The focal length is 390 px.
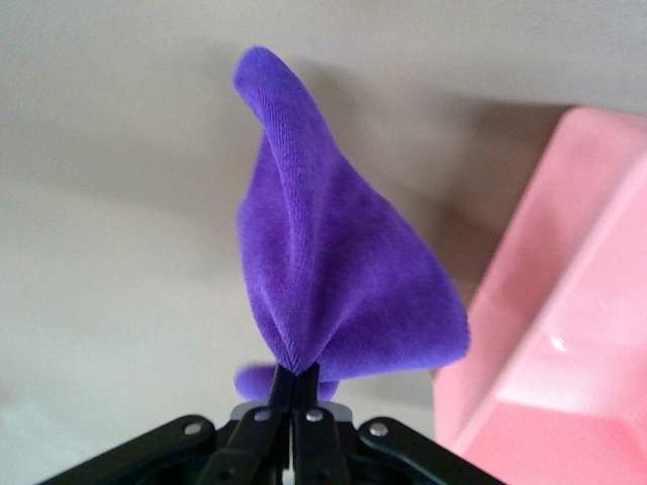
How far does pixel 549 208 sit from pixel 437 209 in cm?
7.9

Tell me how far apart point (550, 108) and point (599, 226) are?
10.3 cm

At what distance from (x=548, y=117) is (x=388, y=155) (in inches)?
4.22

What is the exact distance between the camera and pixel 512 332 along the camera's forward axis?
0.26 metres

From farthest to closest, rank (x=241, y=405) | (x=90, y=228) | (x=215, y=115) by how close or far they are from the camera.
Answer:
(x=90, y=228), (x=215, y=115), (x=241, y=405)

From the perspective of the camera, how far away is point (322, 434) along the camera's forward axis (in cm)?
10.7

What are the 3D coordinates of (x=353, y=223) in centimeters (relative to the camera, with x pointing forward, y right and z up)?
(18.7, 1.3, 1.0)

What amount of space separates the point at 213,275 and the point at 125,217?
8.9 centimetres

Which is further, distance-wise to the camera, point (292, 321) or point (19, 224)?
point (19, 224)

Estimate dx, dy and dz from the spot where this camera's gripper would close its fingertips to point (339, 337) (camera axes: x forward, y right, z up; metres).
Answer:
(0.002, 0.016, 0.020)

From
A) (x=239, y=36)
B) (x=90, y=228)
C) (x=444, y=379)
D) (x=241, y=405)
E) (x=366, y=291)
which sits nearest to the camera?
(x=241, y=405)

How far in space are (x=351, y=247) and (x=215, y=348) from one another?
0.951ft

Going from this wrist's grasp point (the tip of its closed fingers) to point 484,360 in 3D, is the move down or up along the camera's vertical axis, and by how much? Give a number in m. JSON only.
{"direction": "down", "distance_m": 0.028}

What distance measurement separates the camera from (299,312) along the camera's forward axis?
0.486 feet

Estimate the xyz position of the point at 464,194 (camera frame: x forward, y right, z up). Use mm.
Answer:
(293, 104, 37)

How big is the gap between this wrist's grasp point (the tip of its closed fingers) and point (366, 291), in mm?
49

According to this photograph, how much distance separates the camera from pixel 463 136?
0.27 metres

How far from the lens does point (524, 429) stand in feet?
1.29

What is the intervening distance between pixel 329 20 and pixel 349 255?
154 millimetres

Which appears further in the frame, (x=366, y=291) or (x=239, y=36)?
(x=239, y=36)

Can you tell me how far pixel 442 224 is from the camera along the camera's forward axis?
0.31 metres

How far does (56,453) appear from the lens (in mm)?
580

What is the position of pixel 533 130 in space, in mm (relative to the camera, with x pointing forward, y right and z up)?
(263, 140, 77)

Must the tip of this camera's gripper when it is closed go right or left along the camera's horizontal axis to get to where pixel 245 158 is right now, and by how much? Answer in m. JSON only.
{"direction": "left", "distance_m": 0.049}

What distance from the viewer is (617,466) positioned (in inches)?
14.84

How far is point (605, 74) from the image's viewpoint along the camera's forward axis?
24.0cm

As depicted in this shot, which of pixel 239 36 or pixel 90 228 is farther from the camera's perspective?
pixel 90 228
